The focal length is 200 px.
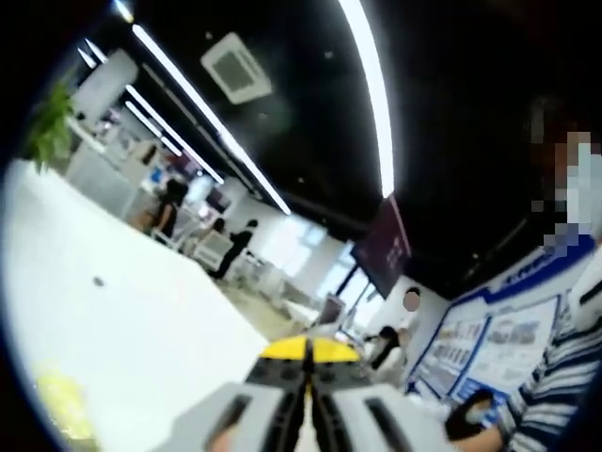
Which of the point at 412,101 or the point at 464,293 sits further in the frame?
the point at 464,293

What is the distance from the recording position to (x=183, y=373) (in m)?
0.286

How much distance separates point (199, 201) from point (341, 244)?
423.3 cm

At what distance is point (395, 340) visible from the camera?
1.507m

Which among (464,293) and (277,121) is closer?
(277,121)

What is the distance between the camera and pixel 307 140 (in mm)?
2650

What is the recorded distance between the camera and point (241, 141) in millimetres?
3496

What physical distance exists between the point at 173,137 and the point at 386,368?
254.06 inches

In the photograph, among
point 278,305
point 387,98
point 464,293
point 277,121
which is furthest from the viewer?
point 278,305

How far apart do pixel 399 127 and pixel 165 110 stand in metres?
5.411

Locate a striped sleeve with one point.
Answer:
(554,385)

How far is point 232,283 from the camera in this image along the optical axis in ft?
12.413

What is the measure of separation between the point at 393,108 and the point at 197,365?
2.217 m

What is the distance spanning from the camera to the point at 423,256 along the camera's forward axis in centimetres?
344.3

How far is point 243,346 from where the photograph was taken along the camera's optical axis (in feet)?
1.961

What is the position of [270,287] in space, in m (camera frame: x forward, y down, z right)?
(4.568, 0.995, -0.918)

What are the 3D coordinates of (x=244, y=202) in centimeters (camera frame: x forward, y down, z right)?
(617.4, -141.4, -214.5)

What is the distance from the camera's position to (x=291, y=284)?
4597 mm
